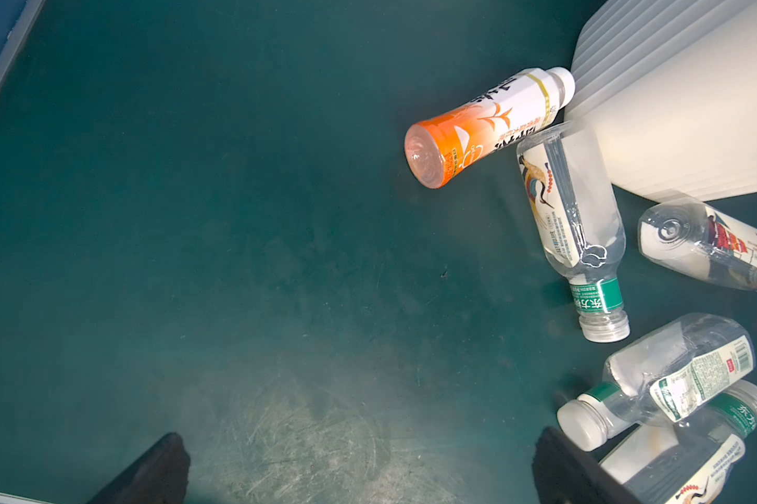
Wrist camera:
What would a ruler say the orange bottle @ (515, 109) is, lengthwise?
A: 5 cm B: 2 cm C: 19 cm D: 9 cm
C
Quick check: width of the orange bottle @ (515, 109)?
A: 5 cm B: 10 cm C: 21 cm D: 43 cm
A
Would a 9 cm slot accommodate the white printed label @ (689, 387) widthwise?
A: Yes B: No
A
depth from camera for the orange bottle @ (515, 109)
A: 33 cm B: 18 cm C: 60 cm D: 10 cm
A
